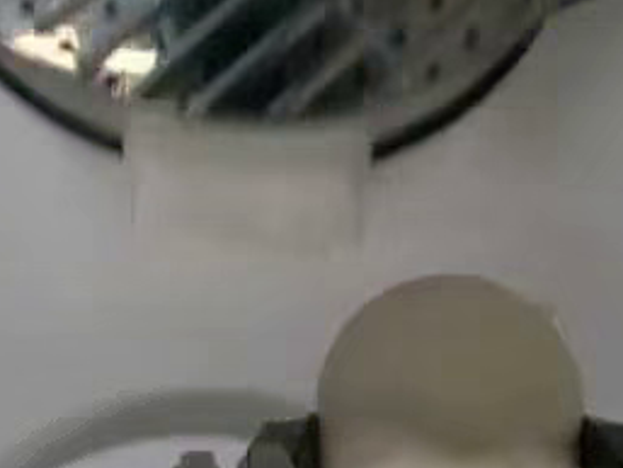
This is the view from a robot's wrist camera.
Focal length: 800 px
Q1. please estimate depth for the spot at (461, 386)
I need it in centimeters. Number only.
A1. 21.6

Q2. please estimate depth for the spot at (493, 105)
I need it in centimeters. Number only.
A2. 51.9

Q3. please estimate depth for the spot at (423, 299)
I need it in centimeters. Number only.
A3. 22.8

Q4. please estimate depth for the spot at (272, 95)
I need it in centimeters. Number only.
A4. 35.9

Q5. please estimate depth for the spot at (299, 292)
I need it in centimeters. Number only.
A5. 48.6

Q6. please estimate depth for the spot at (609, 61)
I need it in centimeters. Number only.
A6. 52.9

